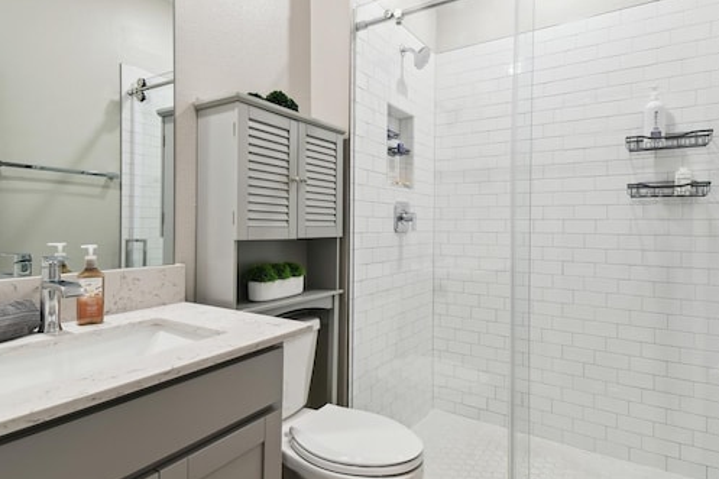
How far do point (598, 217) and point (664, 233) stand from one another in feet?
0.96

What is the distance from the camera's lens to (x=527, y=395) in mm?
2055

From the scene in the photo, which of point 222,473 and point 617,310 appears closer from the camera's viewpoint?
point 222,473

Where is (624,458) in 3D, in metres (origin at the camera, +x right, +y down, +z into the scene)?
(1.28, 1.05, 2.09)

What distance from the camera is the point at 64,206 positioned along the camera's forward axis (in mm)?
1287

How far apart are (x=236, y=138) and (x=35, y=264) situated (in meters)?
0.69

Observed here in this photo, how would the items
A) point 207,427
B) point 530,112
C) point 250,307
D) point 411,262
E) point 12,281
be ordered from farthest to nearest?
point 411,262 → point 530,112 → point 250,307 → point 12,281 → point 207,427

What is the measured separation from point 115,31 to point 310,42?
3.20 feet

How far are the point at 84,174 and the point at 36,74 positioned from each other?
29 centimetres

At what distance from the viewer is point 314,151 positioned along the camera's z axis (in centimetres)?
186

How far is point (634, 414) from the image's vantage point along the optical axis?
2.10 metres

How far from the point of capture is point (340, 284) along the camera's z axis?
6.93 ft

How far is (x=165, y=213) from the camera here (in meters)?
1.54

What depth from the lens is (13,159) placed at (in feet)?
3.85

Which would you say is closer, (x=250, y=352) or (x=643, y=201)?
(x=250, y=352)

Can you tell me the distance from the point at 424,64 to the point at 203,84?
1219 millimetres

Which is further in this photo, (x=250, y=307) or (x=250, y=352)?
(x=250, y=307)

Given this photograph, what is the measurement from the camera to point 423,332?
7.93 ft

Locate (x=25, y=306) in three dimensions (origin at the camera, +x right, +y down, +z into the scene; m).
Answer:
(-0.84, 0.17, 1.11)

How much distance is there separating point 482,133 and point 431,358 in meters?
1.27

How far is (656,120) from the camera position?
6.58 ft

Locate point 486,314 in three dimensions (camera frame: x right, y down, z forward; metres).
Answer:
(0.68, 0.40, 2.28)

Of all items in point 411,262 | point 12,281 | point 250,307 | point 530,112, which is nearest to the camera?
point 12,281
